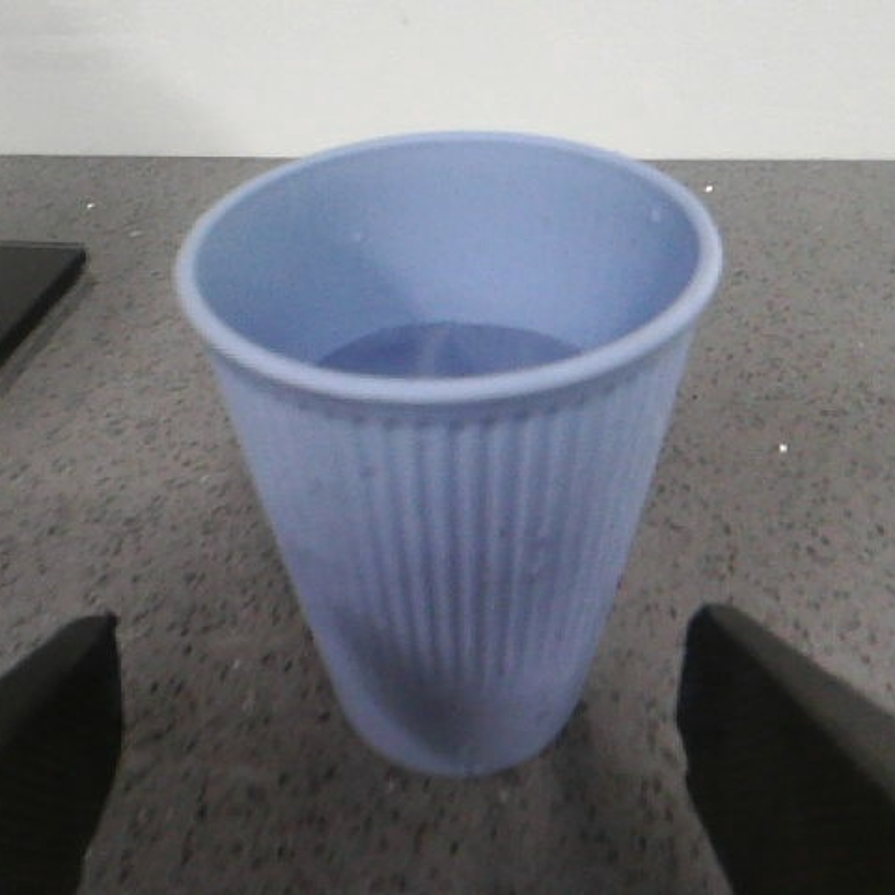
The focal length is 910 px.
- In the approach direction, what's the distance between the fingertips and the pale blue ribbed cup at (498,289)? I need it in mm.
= 86
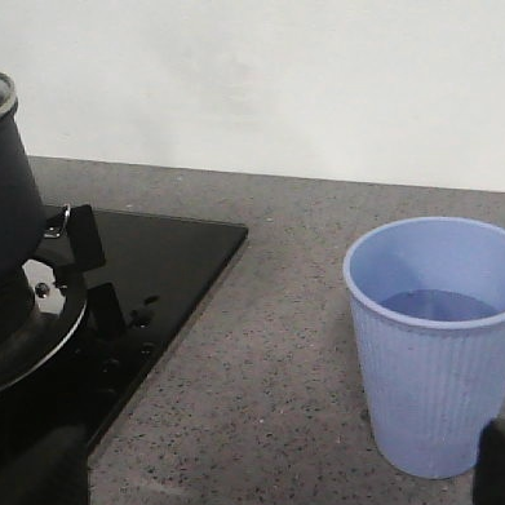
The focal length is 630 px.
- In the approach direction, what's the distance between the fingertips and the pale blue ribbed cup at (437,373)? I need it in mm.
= 127
